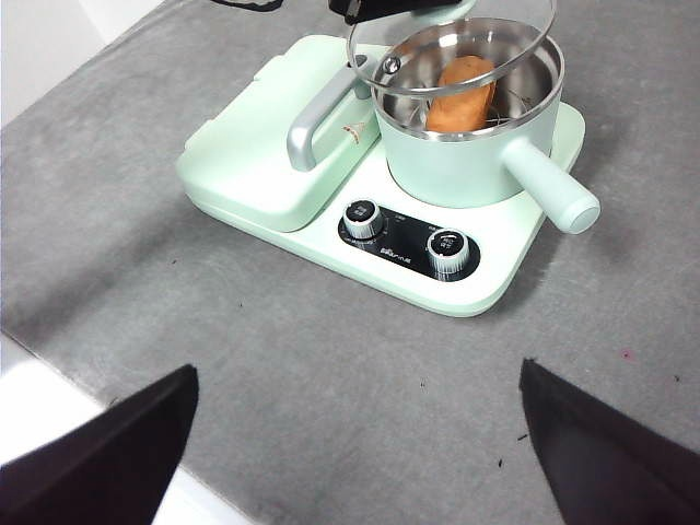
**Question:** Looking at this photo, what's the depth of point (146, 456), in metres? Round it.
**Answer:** Measured from the camera, point (146, 456) is 0.10 metres away.

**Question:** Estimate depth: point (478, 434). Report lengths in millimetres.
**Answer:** The camera sees point (478, 434) at a depth of 380 millimetres.

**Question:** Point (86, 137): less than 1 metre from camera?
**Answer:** yes

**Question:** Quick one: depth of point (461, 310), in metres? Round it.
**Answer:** From the lens, point (461, 310) is about 0.39 metres away.

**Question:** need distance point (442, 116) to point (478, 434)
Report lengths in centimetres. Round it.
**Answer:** The 3D distance between point (442, 116) and point (478, 434) comes to 25 centimetres.

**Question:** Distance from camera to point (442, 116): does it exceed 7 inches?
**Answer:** yes

